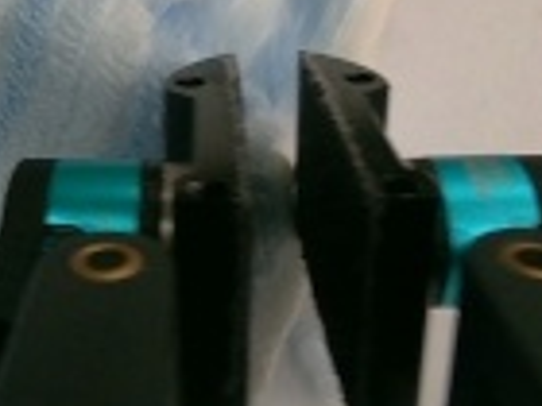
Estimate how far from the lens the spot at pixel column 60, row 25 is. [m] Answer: 0.093
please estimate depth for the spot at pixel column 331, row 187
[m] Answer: 0.085
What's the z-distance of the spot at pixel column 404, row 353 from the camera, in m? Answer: 0.080
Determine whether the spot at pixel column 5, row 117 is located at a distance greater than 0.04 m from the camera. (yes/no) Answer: yes
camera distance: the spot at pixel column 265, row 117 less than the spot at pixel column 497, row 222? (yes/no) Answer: no
